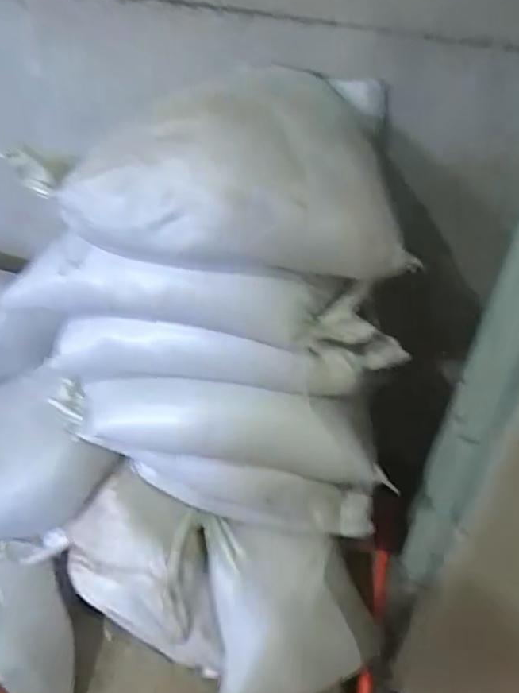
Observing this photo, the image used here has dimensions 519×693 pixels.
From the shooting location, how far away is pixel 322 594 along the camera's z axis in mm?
1183

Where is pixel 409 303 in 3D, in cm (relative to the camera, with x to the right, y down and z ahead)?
(26.3, -7.4, 107.2)

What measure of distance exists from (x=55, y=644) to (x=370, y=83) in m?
1.067

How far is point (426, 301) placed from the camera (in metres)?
1.056

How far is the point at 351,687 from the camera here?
120.4cm

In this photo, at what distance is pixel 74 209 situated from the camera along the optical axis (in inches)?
31.09

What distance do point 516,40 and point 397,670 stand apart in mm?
1120

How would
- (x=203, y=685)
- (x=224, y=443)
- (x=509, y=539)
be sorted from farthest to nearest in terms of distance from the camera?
(x=203, y=685), (x=224, y=443), (x=509, y=539)

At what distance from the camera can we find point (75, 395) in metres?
1.029

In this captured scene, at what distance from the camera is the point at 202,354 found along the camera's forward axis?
0.934m

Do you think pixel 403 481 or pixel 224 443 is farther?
pixel 403 481

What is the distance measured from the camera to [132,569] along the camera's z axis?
1.104m

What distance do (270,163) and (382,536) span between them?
0.835 metres

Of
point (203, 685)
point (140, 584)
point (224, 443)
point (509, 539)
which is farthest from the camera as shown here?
point (203, 685)

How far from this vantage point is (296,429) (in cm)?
98.7

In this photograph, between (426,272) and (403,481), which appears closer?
(426,272)

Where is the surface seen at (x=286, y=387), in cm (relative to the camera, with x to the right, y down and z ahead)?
(4.2, 6.3, 95.3)

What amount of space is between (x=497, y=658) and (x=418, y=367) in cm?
57.5

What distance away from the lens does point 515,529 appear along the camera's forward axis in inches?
29.32

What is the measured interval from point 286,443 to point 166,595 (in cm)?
37.0

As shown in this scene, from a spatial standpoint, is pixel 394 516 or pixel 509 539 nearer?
pixel 509 539

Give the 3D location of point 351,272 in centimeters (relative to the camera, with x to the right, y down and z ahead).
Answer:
(11.9, -9.5, 79.9)

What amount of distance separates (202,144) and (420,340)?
580 millimetres
